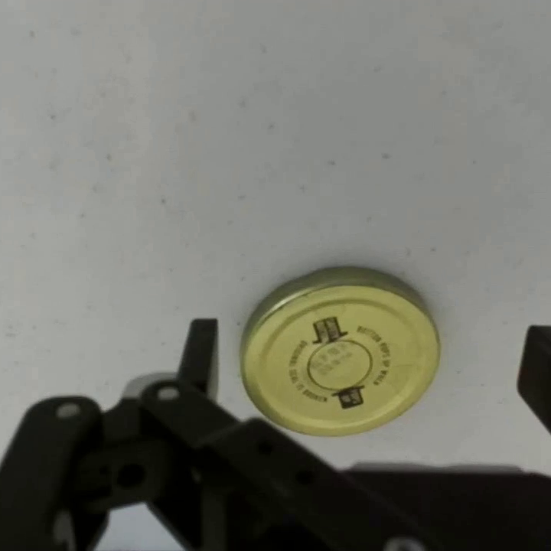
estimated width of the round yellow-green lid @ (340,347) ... 65 mm.
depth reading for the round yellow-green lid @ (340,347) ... 183 mm.
